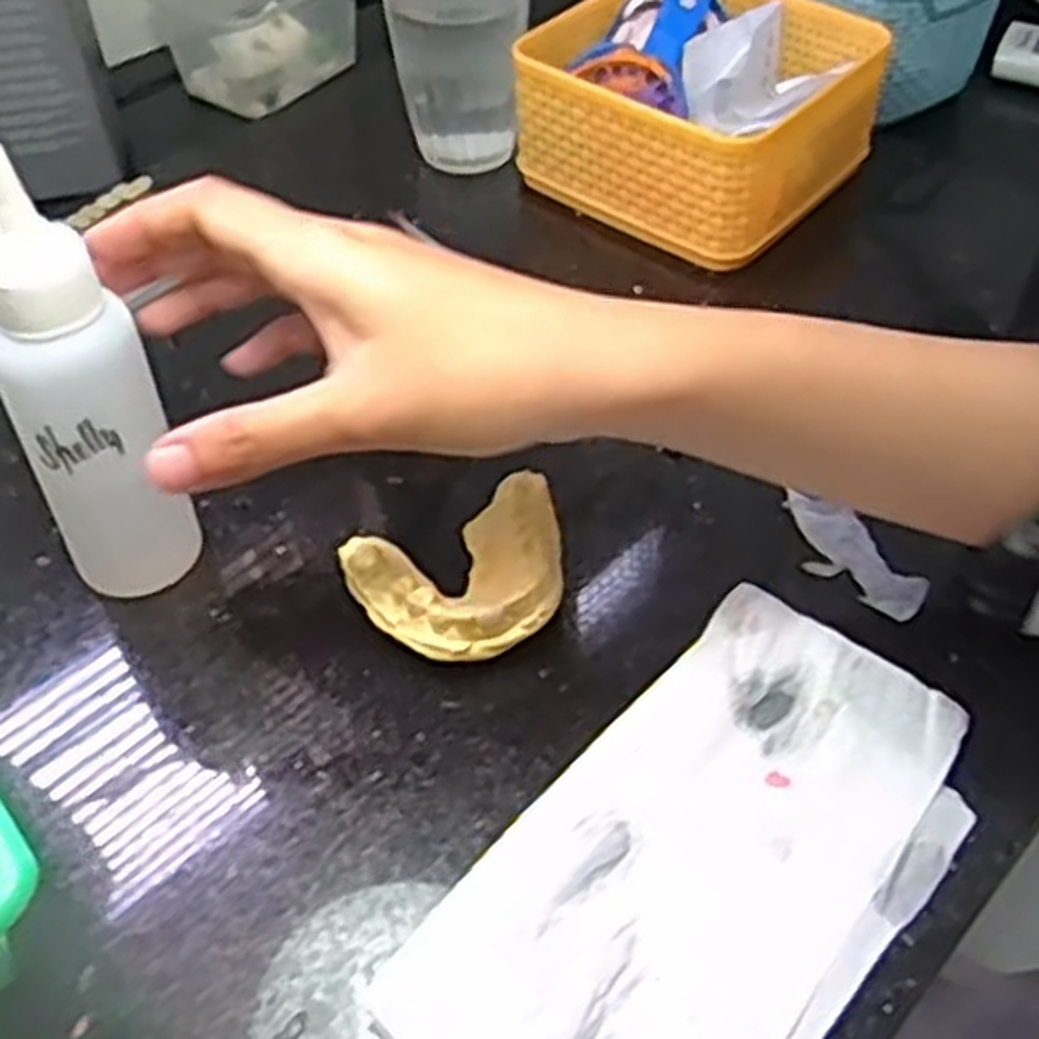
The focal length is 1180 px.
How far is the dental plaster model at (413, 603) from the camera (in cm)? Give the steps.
Edges: (353, 600), (558, 519)
Actual size ~ 7.0 cm
Apparent size = sqrt((558 - 353)**2 + (600 - 519)**2) = 220 px
Depth = focal length * actual size / apparent size = 1180 * 7.0 / 220 = 37.5 cm
